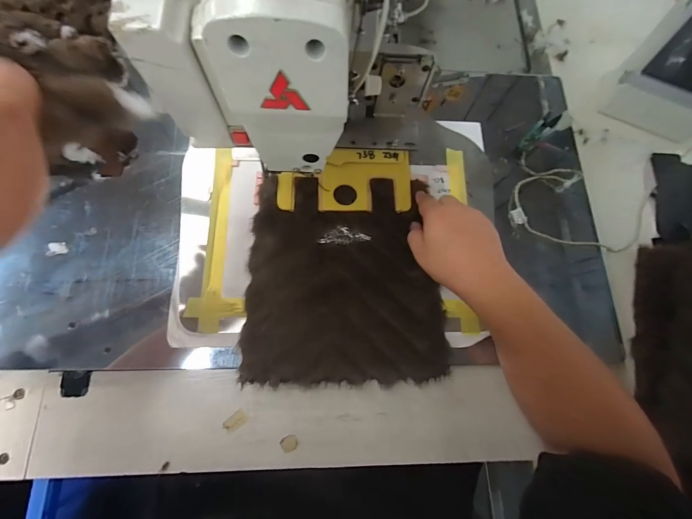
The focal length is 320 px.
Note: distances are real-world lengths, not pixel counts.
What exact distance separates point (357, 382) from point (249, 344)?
0.137 metres

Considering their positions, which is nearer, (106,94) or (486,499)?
(106,94)

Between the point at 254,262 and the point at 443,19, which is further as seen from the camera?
the point at 443,19

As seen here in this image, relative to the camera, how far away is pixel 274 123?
27.6 centimetres

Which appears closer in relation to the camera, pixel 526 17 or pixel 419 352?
pixel 419 352

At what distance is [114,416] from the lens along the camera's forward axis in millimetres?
384

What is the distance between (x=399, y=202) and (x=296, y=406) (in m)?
0.301

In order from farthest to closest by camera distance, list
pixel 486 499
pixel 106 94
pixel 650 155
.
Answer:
1. pixel 650 155
2. pixel 486 499
3. pixel 106 94

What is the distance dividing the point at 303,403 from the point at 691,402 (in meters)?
0.459

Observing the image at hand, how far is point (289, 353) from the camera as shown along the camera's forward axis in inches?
14.77

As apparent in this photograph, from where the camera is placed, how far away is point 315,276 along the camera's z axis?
39.5 cm

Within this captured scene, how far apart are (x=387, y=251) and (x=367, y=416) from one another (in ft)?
0.685

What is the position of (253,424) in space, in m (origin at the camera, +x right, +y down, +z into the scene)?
(-0.112, 0.200, 0.383)

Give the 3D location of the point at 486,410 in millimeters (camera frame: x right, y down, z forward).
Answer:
(178, 192, 401)

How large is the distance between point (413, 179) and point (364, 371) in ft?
0.882

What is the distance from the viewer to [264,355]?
37.3 centimetres

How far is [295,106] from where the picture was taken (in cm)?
25.1

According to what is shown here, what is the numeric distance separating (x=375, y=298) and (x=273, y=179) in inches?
8.31

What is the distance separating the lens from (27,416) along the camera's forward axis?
1.219ft

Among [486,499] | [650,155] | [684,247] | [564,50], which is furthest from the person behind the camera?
[564,50]

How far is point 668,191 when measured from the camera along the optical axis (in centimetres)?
47.6

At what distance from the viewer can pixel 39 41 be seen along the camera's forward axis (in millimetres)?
423

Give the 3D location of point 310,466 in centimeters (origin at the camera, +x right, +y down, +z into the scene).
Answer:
(-4.3, 24.5, 37.4)
